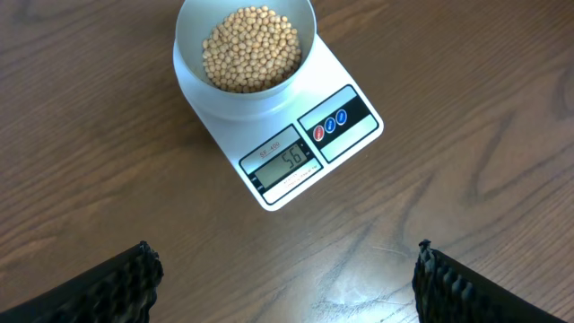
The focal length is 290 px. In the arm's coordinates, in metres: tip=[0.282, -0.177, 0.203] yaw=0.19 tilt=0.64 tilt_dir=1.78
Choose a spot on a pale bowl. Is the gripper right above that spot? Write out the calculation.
Pale bowl: at (253, 54)
Going straight down, the gripper lands at: (290, 230)
Error right in the picture ≈ -0.037 m
Error up in the picture ≈ 0.166 m
Picture right, in the arm's axes = (cos(yaw), sin(yaw)) = (cos(0.19), sin(0.19)) = (0.982, 0.189)
Picture up, in the arm's axes = (-sin(yaw), cos(yaw)) = (-0.189, 0.982)
Move = error right · picture right + error up · picture up = -0.037 · (0.982, 0.189) + 0.166 · (-0.189, 0.982) = (-0.068, 0.156) m
New position = tip + move = (0.282, -0.177) + (-0.068, 0.156) = (0.214, -0.021) m
Length of the move = √((-0.068)² + 0.156²) = 0.170 m
Lined up (within 0.02 m)? 0.170 ≥ 0.02, so no
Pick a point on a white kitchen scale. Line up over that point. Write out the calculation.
White kitchen scale: at (224, 135)
Going straight down, the gripper lands at: (290, 230)
Error right in the picture ≈ -0.066 m
Error up in the picture ≈ 0.094 m
Picture right, in the arm's axes = (cos(yaw), sin(yaw)) = (cos(0.19), sin(0.19)) = (0.982, 0.189)
Picture up, in the arm's axes = (-sin(yaw), cos(yaw)) = (-0.189, 0.982)
Move = error right · picture right + error up · picture up = -0.066 · (0.982, 0.189) + 0.094 · (-0.189, 0.982) = (-0.083, 0.080) m
New position = tip + move = (0.282, -0.177) + (-0.083, 0.080) = (0.199, -0.097) m
Length of the move = √((-0.083)² + 0.080²) = 0.115 m
Lined up already (within 0.02 m)? 0.115 ≥ 0.02, so no
